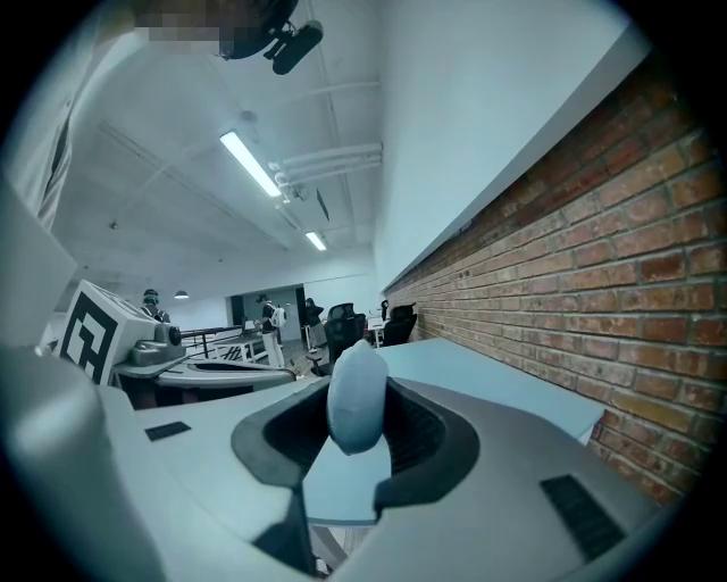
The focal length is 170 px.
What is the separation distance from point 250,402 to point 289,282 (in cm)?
523.0

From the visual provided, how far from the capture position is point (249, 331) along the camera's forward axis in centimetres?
332.5

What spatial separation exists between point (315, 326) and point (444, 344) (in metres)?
4.020

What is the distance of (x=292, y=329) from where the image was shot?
4.999 m

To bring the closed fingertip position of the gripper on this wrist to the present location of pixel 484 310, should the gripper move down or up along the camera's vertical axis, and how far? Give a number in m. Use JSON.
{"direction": "down", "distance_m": 0.041}

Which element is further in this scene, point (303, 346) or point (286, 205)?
point (303, 346)

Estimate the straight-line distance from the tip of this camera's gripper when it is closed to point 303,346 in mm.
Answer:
5370

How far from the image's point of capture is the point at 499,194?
51.2cm

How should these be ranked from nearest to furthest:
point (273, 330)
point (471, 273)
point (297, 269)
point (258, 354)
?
1. point (471, 273)
2. point (273, 330)
3. point (258, 354)
4. point (297, 269)

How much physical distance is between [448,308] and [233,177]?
11.098 feet

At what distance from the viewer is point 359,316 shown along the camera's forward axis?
5.799 ft

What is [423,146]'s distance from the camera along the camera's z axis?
2.469 feet

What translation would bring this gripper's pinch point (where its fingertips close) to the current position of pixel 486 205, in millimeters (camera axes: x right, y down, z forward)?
(518, -406, 455)

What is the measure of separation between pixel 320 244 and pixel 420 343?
3.809m

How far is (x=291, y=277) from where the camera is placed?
15.983ft

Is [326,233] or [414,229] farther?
[326,233]

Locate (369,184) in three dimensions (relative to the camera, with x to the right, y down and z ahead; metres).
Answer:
(0.157, -1.830, 2.647)

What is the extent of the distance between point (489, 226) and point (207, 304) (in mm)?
6677

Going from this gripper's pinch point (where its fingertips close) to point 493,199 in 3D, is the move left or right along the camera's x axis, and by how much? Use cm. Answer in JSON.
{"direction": "right", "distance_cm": 50.5}

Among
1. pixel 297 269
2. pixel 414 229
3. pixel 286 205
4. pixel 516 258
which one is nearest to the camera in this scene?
pixel 516 258

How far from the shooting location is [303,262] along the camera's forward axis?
193.55 inches

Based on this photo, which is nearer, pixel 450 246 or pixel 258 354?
pixel 450 246

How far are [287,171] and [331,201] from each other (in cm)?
144.1

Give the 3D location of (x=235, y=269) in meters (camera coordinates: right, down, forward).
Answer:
(-3.894, -0.691, 4.659)

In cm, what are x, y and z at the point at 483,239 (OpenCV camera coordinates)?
(57.0, -24.5, 68.0)

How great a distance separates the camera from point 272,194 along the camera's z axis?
2166mm

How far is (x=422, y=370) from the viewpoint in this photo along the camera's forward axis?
0.779m
